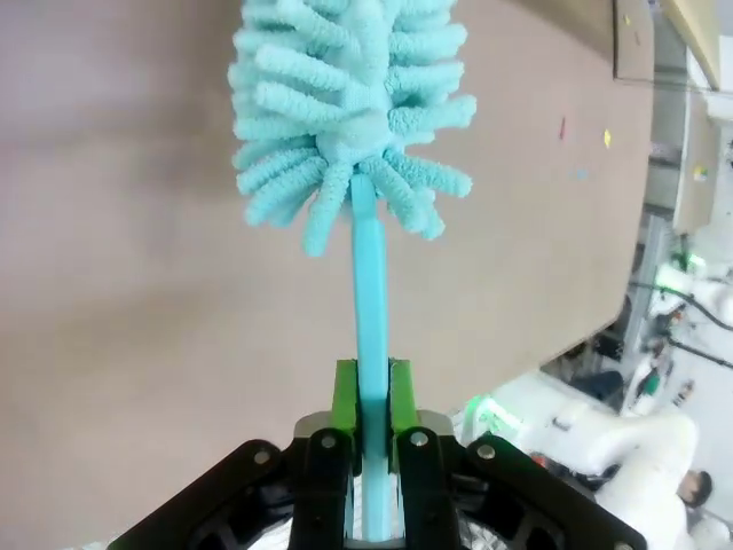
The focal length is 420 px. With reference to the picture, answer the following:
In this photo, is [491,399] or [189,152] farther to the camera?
[491,399]

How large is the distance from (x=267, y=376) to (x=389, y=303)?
11.2 centimetres

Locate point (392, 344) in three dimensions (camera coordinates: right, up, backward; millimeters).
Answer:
(21, -53, -344)

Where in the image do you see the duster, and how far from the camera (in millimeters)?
[349, 103], 104 millimeters

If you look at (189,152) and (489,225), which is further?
(489,225)

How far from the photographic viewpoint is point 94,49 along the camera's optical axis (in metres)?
0.15

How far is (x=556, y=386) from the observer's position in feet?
2.31

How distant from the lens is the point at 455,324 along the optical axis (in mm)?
388

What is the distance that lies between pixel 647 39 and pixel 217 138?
2.380ft

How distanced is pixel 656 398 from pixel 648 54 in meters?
1.67

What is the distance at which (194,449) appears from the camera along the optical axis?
0.26 m

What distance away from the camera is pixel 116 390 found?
21.5cm

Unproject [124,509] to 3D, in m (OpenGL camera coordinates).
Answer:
(-0.178, -0.167, -0.235)

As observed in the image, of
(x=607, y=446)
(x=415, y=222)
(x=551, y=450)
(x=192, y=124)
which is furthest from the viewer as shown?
(x=551, y=450)

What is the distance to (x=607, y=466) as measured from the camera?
22.02 inches

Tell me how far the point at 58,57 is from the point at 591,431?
30.57 inches

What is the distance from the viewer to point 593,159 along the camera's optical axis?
0.47 metres

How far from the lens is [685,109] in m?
1.08
